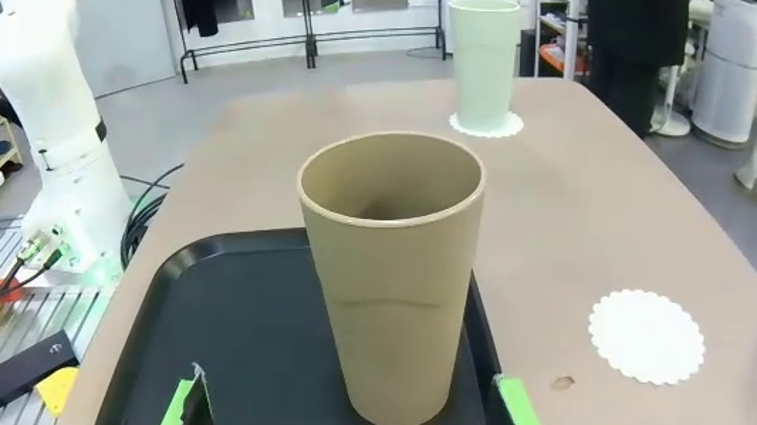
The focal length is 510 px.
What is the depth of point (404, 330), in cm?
23.8
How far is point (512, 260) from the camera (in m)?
0.420
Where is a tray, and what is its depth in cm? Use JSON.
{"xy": [269, 361], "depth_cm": 34.9}
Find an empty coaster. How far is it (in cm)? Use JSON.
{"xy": [648, 336], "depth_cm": 33.4}
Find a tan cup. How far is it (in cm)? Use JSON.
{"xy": [392, 277], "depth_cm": 21.5}
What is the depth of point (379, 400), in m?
0.280
